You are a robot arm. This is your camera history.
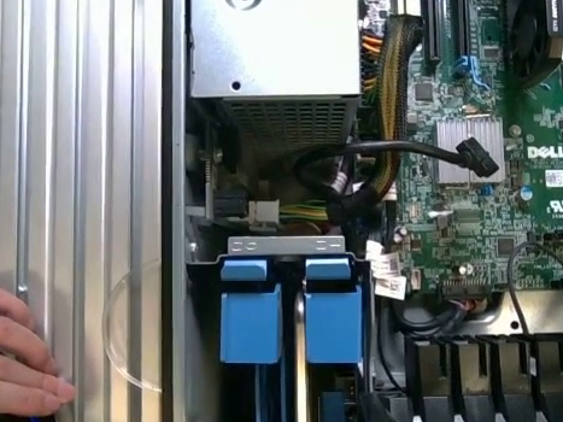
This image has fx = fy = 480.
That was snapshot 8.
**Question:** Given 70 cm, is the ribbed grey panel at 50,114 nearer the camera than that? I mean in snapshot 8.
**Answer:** Yes.

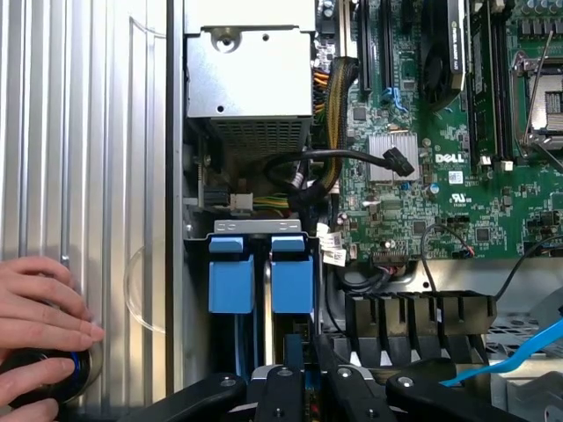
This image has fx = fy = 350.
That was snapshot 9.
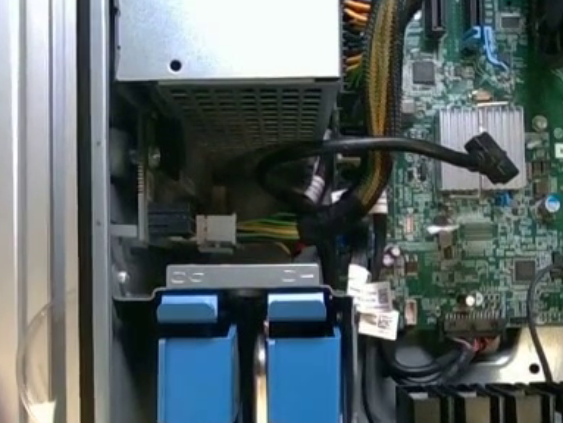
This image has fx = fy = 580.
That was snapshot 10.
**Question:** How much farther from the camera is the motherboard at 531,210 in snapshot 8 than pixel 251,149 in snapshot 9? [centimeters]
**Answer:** 7.7

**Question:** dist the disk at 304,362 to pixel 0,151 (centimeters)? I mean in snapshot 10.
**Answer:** 25.3

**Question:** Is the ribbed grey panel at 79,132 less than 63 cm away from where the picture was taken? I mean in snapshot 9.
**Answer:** Yes.

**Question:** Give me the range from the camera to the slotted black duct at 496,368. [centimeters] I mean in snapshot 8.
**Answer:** 22.8

